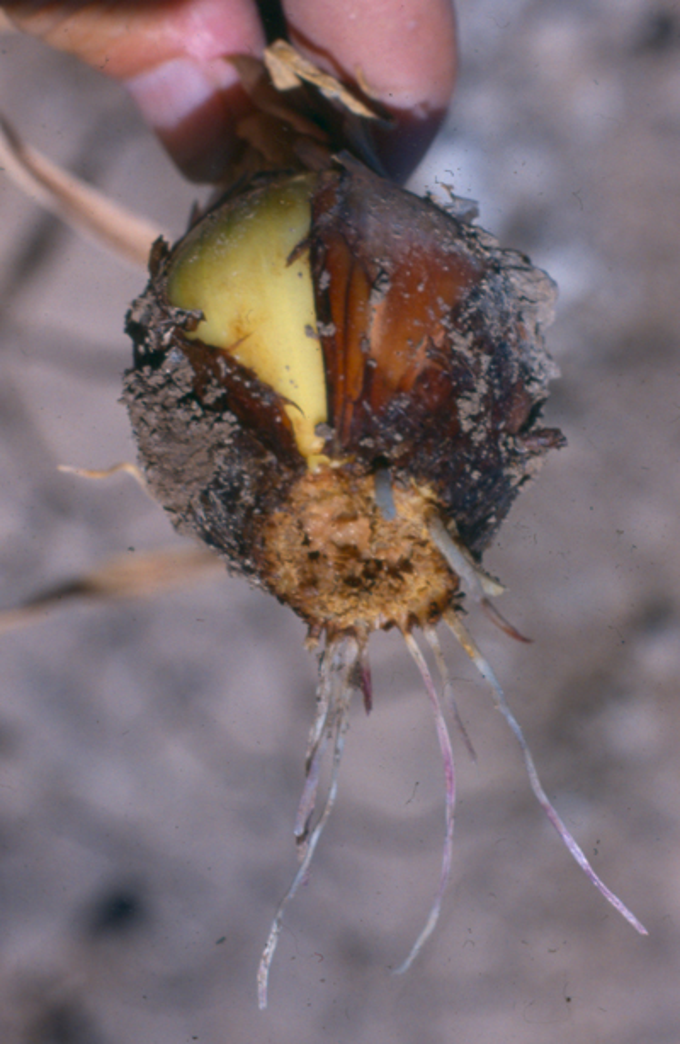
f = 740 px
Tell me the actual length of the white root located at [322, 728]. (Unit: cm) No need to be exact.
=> 4cm
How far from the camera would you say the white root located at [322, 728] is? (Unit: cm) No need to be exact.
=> 8cm
